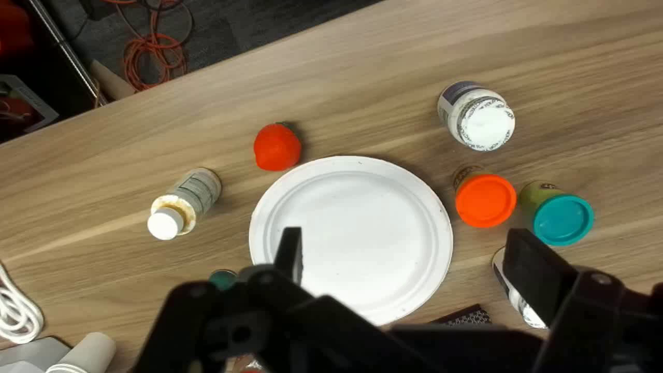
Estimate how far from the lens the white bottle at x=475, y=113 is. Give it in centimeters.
28.1 cm
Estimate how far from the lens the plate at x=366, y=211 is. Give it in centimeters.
41.1 cm
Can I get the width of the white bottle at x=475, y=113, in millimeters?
45 mm
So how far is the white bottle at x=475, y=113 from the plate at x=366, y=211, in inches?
6.6 in
